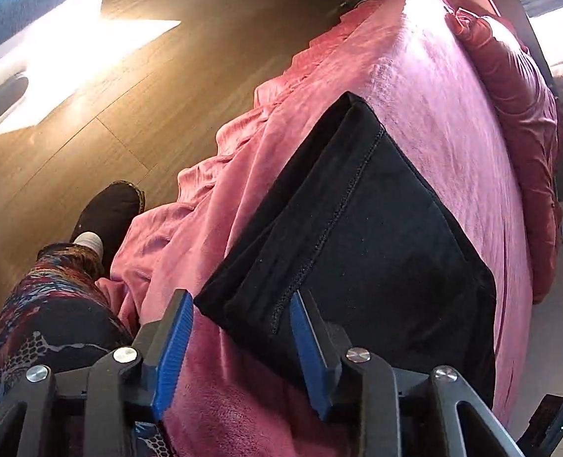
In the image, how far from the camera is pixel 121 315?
233mm

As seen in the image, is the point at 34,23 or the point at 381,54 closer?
the point at 34,23

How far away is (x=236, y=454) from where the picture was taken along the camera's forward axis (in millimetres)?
121

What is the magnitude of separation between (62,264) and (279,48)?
35.31 inches

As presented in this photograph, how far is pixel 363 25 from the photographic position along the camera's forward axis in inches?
22.22

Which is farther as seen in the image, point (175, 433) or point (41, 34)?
point (41, 34)

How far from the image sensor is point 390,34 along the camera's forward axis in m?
0.409

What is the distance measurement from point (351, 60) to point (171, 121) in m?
0.412

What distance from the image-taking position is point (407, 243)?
0.732 feet

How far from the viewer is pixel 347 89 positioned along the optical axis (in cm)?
31.9

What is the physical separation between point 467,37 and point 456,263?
0.929 meters

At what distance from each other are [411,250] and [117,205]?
453mm

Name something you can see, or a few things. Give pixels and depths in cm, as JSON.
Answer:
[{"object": "wooden floor", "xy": [159, 107], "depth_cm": 59.8}, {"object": "black pants", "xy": [367, 226], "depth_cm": 20.2}, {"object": "pink bedspread", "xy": [422, 77], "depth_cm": 38.2}]

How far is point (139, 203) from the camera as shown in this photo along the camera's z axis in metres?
0.495

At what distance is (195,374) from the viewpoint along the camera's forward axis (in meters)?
0.142

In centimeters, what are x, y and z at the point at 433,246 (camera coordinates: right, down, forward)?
(13.4, 1.7, 24.4)

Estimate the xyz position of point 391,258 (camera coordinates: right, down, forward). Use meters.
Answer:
(0.080, 0.022, 0.210)

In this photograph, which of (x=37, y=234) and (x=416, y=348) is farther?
(x=37, y=234)
